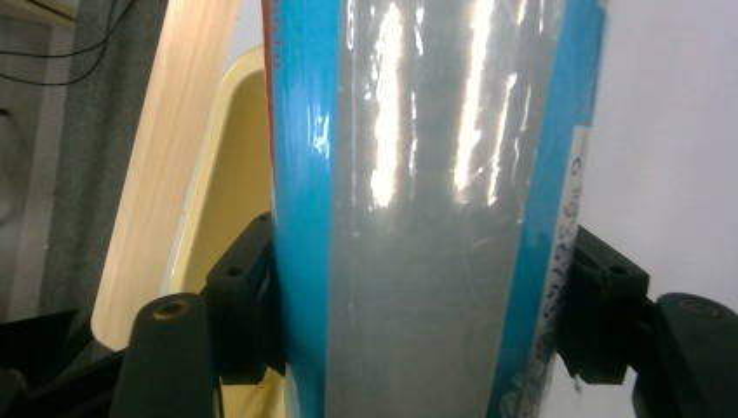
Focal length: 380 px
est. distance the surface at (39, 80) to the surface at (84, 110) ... 19.1 centimeters
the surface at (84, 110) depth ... 116.6 centimeters
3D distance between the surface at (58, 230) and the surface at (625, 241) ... 151.8 centimeters
